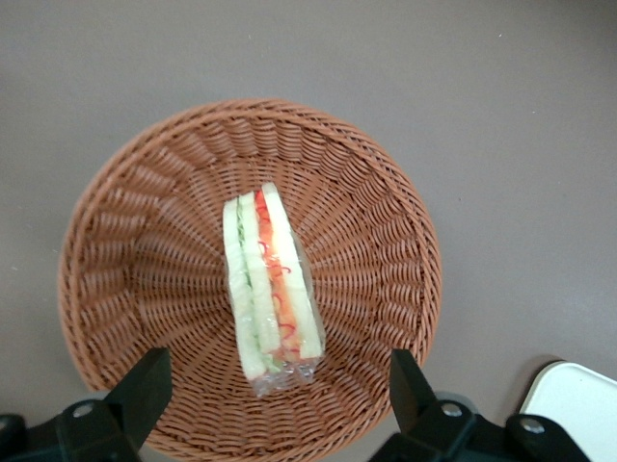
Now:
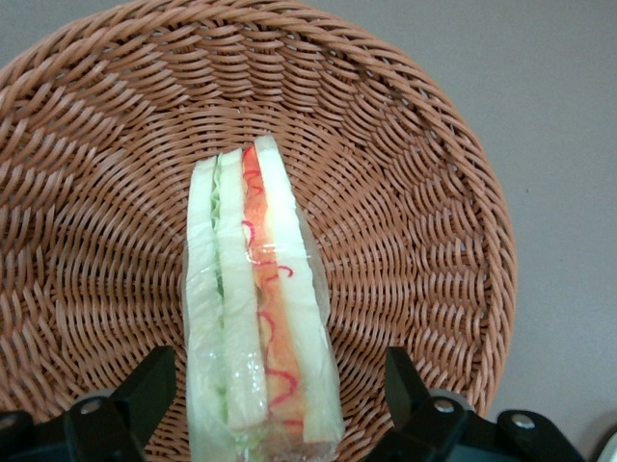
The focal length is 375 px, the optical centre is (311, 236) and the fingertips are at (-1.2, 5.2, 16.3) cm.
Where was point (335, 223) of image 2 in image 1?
[320, 235]
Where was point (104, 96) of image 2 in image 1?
[165, 167]
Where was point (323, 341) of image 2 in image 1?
[308, 306]
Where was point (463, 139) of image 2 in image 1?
[397, 176]
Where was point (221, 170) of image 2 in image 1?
[242, 208]
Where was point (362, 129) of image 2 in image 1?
[333, 170]
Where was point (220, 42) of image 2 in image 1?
[235, 128]
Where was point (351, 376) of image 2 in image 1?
[339, 339]
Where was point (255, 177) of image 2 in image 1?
[264, 211]
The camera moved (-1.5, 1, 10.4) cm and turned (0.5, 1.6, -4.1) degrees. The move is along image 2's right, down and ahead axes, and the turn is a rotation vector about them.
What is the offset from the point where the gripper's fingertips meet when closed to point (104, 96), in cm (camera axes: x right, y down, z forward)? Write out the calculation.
Same point in image 1: (165, 167)
Lens distortion: small
With the camera's turn undone = (165, 167) rotated by (-0.5, -1.6, 4.1) degrees = (158, 159)
Shift in y = 159 - 96 = 63 px
Pixels from centre = 159 - 236 = -77 px
Depth = (focal length * move down - pixels from centre * move ahead) / shift = (375 * 1 - (-77) * 10.4) / 63 = (375 - (-800.8)) / 63 = 1175.8 / 63 = 18.7 cm
Right of the camera = (x - centre x) * depth / focal length = (104 - 311) * 18.7 / 375 = -10.3 cm
Down from the camera = (y - centre y) * depth / focal length = (96 - 236) * 18.7 / 375 = -7.0 cm
Offset = (right, down, depth) - fingertips = (-10.3, -7.0, 18.7) - (-1.2, 5.2, 16.3) = (-9.1, -12.2, 2.4) cm
Between the fingers? no
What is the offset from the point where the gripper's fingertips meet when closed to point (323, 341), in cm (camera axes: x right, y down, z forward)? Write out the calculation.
Same point in image 1: (308, 306)
Lens distortion: small, but the parallax is too slight for a reliable depth
Depth by eye ≈ 12.9 cm
Right of the camera = (x - centre x) * depth / focal length = (323 - 311) * 12.9 / 375 = 0.4 cm
Down from the camera = (y - centre y) * depth / focal length = (341 - 236) * 12.9 / 375 = 3.6 cm
Offset = (right, down, depth) - fingertips = (0.4, 3.6, 12.9) - (-1.2, 5.2, 16.3) = (1.6, -1.6, -3.4) cm
Between the fingers? no
